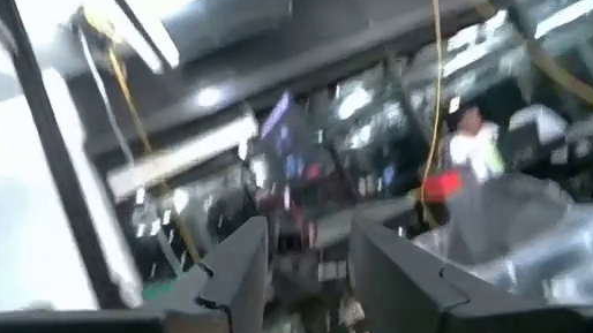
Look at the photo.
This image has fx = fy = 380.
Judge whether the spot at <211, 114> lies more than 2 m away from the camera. yes
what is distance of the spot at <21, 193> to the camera 278.3 cm
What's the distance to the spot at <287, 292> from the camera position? 57.4 cm
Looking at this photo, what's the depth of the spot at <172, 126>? 312.4 cm
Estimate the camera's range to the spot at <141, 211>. 333.7 cm
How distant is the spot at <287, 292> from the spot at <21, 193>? 306.6 cm
